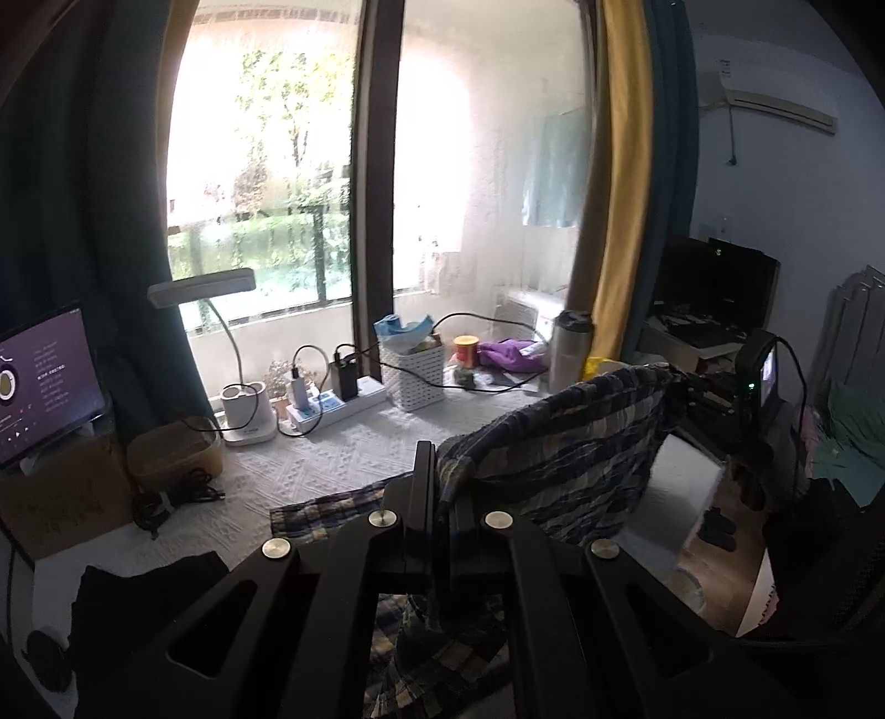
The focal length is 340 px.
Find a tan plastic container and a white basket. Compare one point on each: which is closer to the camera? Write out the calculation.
Tan plastic container: at (161, 455), depth ≈ 36.6 cm
White basket: at (407, 390), depth ≈ 61.9 cm
Compare the depths: 36.6 < 61.9
Closer: tan plastic container
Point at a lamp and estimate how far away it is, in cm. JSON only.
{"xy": [250, 415], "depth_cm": 53.3}
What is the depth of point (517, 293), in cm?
93.3
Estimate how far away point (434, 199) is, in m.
0.669
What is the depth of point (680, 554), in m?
0.315
